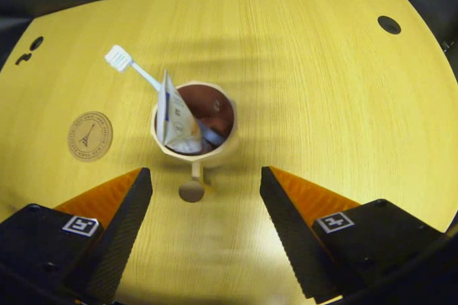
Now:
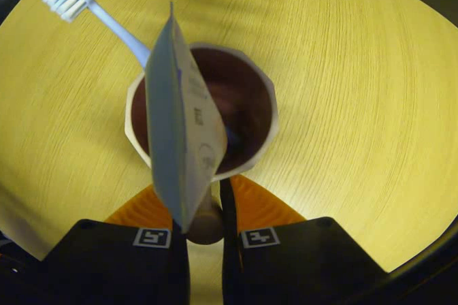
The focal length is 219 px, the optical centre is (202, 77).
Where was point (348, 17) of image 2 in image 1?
[177, 36]
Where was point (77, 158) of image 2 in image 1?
[35, 168]
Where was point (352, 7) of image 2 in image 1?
[184, 27]
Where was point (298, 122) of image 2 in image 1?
[133, 122]
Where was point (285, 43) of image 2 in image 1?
[125, 74]
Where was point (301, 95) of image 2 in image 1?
[134, 104]
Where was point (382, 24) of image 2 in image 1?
[215, 27]
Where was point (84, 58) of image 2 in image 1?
[32, 112]
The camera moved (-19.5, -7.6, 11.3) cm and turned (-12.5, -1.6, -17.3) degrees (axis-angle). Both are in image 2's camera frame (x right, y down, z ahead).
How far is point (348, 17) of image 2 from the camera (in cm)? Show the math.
In image 1: (177, 36)
Lens distortion: too large to triangulate
Depth ≈ 24.3 cm
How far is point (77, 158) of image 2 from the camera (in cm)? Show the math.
In image 1: (35, 168)
Lens distortion: too large to triangulate
Depth ≈ 20.1 cm
